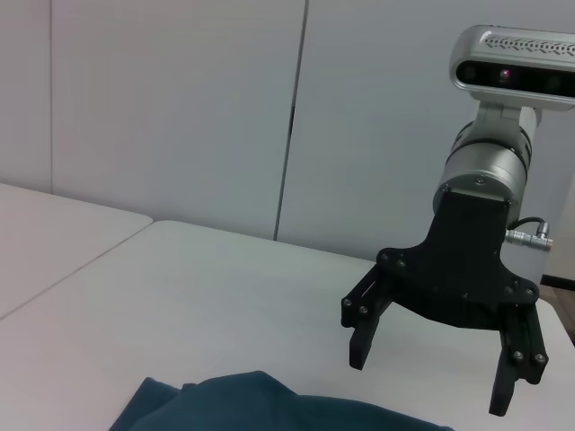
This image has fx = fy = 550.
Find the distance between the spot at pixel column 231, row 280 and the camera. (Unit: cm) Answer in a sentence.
The spot at pixel column 231, row 280 is at a depth of 70.0 centimeters.
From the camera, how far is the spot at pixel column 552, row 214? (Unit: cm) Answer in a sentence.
The estimated depth of the spot at pixel column 552, row 214 from the camera is 78.4 centimeters.
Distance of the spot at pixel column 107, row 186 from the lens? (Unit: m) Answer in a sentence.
The spot at pixel column 107, row 186 lies at roughly 0.910 meters from the camera.
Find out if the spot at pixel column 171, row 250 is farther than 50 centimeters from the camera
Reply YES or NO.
YES.
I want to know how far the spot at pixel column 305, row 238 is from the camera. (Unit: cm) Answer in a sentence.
In camera coordinates, the spot at pixel column 305, row 238 has a depth of 85.9 centimeters.
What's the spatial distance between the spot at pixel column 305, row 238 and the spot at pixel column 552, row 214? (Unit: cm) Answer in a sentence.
The 3D distance between the spot at pixel column 305, row 238 and the spot at pixel column 552, row 214 comes to 35.5 centimeters.
